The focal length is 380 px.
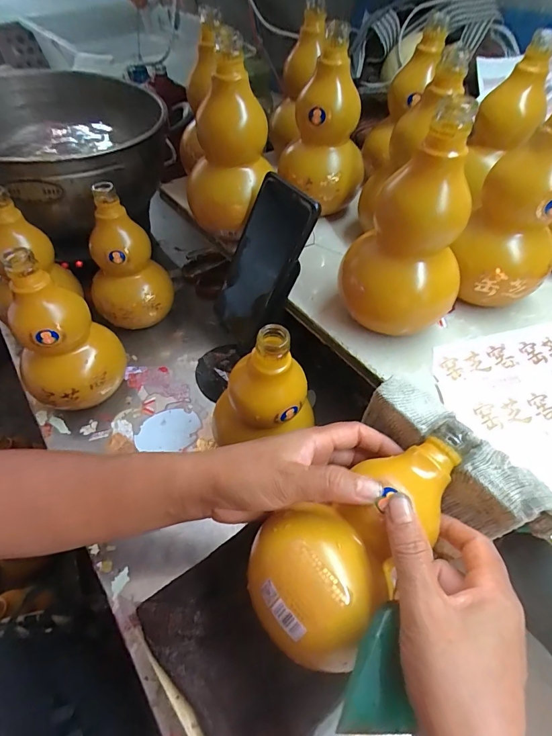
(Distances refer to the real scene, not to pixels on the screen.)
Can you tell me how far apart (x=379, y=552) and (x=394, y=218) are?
23.7cm

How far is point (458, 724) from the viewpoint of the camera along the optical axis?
0.17 meters

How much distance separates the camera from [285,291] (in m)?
0.39

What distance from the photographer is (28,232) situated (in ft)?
1.43

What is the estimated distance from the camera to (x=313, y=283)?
48.3 centimetres

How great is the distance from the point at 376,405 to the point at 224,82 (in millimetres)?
299

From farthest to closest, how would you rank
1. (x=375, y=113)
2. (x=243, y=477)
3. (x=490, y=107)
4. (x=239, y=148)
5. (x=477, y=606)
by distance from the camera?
(x=375, y=113)
(x=490, y=107)
(x=239, y=148)
(x=243, y=477)
(x=477, y=606)

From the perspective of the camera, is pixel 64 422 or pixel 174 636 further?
pixel 64 422

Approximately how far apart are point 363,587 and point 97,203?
1.432 feet

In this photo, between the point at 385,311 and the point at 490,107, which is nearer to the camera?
the point at 385,311

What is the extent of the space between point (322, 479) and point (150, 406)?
10.75 inches

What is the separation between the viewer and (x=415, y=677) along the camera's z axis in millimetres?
182

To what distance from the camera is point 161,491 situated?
10.27 inches

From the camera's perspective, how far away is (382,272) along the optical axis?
12.63 inches

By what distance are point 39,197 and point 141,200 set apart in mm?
146

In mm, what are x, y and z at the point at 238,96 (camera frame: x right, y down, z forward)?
(-33, -239, 337)

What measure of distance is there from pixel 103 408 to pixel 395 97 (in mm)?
508

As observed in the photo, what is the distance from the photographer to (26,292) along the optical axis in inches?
13.09

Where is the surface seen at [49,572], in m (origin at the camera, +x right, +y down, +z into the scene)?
(-0.432, 0.390, 0.730)

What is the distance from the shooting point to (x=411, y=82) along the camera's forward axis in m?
0.44

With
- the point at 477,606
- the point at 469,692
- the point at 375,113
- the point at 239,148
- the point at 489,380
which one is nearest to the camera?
the point at 469,692

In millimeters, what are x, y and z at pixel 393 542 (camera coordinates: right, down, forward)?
(67, 99, 218)

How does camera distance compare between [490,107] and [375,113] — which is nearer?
[490,107]
